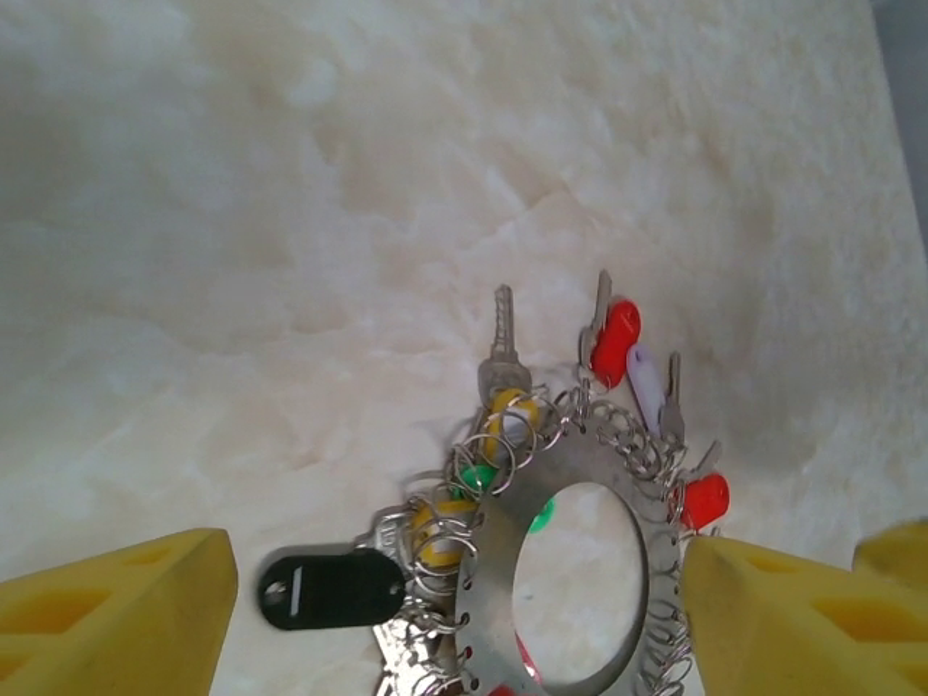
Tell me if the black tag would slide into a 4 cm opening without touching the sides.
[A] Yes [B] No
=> A
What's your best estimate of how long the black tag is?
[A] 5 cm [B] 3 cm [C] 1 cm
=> A
